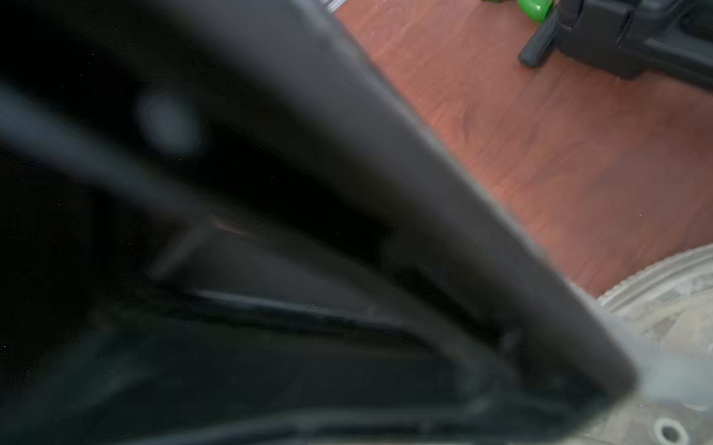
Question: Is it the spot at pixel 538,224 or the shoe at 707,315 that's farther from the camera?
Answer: the spot at pixel 538,224

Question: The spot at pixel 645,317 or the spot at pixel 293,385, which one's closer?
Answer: the spot at pixel 293,385

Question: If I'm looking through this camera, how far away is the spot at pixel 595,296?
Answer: about 7.3 in

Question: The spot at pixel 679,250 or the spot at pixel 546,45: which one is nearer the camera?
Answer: the spot at pixel 679,250

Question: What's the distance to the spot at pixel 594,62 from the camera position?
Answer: about 8.7 in

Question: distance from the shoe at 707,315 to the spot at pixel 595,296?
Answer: about 2.2 in

